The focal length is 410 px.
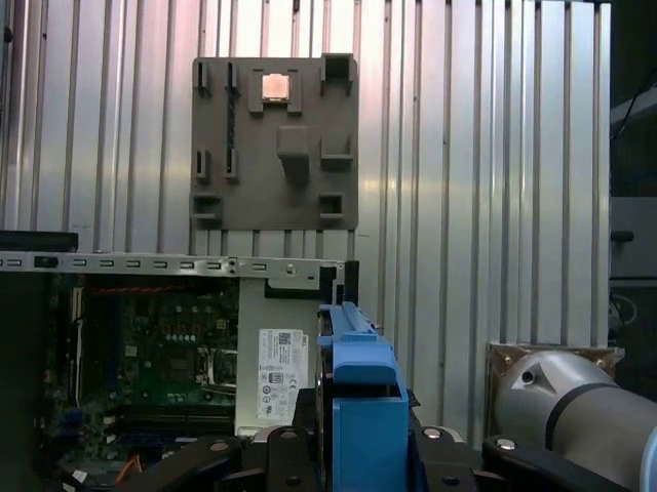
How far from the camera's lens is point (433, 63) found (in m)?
0.527

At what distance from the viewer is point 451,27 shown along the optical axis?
0.531 metres

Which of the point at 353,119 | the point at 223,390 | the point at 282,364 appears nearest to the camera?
the point at 282,364

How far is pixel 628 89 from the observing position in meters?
1.390

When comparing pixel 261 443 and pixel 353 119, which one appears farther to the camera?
pixel 353 119

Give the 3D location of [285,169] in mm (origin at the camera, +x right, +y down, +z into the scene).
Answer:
(-46, -94, 462)

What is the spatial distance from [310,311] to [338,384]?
23.2cm

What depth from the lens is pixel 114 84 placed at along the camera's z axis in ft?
1.684

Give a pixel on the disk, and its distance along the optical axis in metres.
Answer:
(360,395), 0.122 metres

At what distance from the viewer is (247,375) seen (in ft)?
1.150

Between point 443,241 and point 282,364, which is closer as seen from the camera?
point 282,364

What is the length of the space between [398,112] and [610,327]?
4.034 ft

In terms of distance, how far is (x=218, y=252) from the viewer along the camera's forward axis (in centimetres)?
51.0

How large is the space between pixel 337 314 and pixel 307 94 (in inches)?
15.68

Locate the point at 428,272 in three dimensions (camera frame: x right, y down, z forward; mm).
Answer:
(129, 26, 517)

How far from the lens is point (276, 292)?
1.154 feet

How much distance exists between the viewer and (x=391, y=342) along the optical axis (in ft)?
1.689

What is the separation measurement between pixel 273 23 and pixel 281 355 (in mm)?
423
